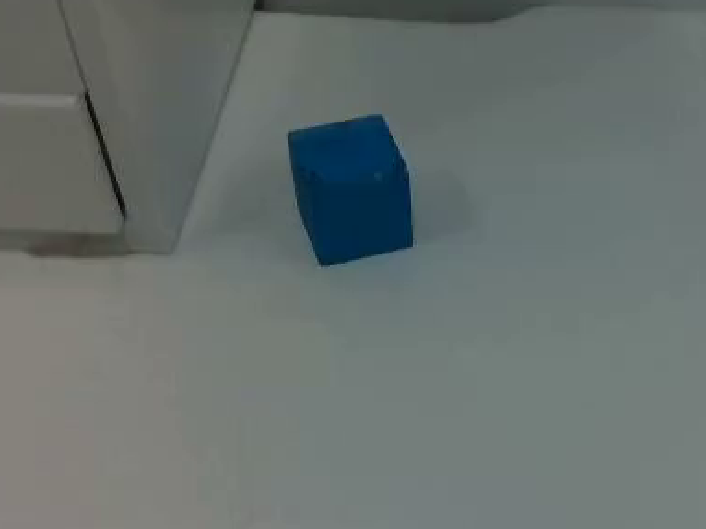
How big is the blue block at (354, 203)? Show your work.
True size ≈ 6.5 cm
Edge pixels: (339, 122), (365, 255)
Size in the image = sqrt((365 - 339)^2 + (255 - 122)^2) = 136 px
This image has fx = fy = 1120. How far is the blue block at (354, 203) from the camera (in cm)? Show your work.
Depth = focal length * true size / size in the image = 1120 * 6.5 / 136 = 53.5 cm
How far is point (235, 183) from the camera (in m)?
0.60
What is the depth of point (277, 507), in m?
0.46
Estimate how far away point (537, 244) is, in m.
0.57
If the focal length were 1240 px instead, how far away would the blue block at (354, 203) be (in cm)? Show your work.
Depth = focal length * true size / size in the image = 1240 * 6.5 / 136 = 59.3 cm
